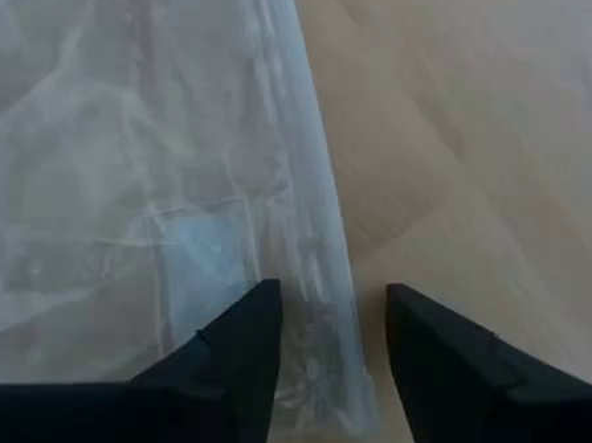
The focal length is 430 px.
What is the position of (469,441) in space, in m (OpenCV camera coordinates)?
(0.026, 0.033, 0.065)

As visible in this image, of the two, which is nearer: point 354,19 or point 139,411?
point 139,411

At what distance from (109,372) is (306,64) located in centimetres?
9.8

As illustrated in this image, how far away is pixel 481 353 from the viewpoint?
68 mm

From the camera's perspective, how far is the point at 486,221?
0.115 metres

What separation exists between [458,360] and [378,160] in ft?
0.204

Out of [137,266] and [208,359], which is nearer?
[208,359]

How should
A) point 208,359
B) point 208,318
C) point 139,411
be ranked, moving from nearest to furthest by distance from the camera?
point 139,411 < point 208,359 < point 208,318

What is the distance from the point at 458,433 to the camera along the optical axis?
68 mm

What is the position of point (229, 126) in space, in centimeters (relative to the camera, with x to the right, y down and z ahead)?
(-1.8, -2.6, 11.8)

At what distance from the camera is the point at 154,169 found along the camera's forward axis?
11.7cm

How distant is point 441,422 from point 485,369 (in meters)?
0.017

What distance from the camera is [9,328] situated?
0.364ft

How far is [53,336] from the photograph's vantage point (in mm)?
111

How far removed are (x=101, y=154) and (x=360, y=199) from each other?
0.236 feet

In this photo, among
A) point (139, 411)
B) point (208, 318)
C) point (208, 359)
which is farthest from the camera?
point (208, 318)

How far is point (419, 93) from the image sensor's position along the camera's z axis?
0.119 meters

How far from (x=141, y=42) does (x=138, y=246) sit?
5.8 centimetres

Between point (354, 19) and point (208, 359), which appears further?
point (354, 19)

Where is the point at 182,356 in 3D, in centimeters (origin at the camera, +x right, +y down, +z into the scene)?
(-1.8, 2.1, 6.6)

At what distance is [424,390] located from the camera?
0.265 ft

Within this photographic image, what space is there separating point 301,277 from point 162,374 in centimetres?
5.7

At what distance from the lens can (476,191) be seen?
11.6cm
